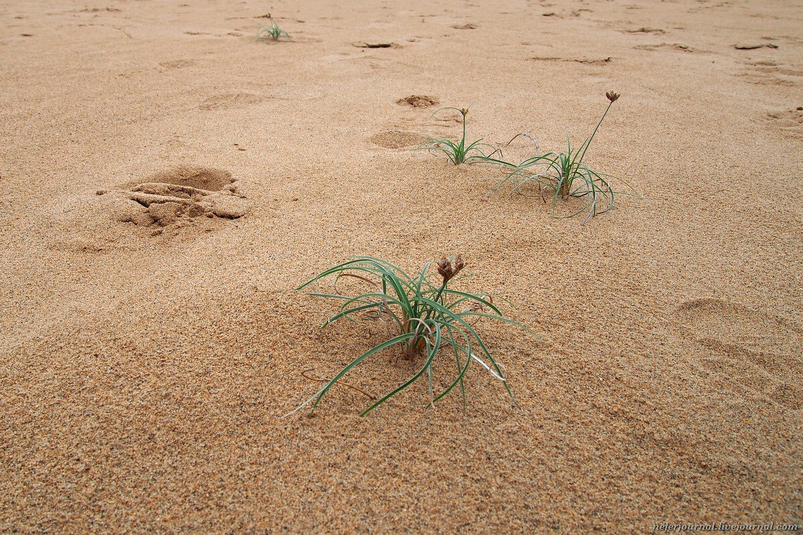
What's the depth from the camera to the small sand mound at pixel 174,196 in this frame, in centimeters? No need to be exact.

70

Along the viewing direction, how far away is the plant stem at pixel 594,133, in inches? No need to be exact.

28

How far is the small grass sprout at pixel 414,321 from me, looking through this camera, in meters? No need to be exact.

0.48

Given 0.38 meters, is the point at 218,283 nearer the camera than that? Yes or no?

No

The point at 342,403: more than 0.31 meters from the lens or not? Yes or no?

Yes

